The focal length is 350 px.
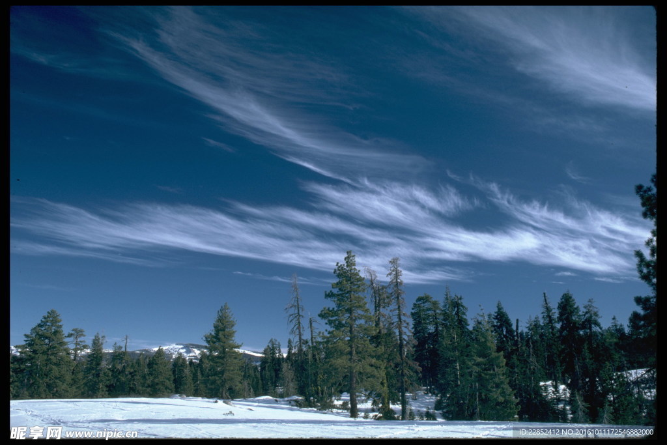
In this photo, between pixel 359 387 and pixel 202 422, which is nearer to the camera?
pixel 202 422

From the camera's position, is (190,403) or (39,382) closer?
(190,403)

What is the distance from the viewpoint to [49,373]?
38.2 metres

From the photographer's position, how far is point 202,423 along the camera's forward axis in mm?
12227

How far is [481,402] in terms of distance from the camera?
32781 millimetres

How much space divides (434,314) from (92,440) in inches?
1885

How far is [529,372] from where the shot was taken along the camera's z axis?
38031 mm

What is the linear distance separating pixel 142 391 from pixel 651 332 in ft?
214

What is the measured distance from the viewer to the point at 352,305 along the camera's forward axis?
2631cm

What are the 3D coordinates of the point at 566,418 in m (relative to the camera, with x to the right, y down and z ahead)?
(22.15, 18.65, 33.12)

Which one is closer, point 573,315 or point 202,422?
point 202,422

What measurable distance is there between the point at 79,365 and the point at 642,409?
61.9 m

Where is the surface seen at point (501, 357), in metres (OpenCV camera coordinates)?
(15.62, 12.56, 32.44)

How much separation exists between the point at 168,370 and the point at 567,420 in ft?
189

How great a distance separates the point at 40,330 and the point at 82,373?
15356mm

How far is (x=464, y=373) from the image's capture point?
33.4 metres

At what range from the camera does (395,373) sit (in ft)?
108

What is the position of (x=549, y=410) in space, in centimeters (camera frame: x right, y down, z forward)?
(2114, 1843, 3409)

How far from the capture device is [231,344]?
4244cm

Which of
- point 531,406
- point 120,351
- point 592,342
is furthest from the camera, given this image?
point 120,351

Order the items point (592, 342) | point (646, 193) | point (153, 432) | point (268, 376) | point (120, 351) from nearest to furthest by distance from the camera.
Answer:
point (153, 432) < point (646, 193) < point (592, 342) < point (120, 351) < point (268, 376)

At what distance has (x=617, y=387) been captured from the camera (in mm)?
33594

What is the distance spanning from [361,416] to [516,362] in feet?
68.8
